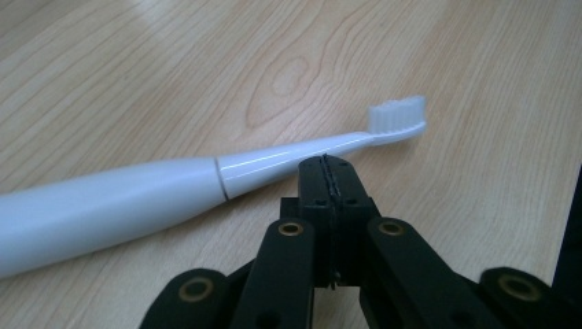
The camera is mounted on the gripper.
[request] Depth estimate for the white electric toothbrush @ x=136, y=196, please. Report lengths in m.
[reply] 0.095 m
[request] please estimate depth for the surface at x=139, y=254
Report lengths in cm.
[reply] 10.4 cm
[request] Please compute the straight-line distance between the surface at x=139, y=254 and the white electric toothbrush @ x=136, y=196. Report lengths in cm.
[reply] 2.4 cm
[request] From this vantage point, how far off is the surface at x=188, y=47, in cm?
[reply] 13.8 cm
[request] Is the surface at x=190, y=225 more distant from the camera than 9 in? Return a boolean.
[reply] false
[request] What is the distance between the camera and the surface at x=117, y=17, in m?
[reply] 0.142 m
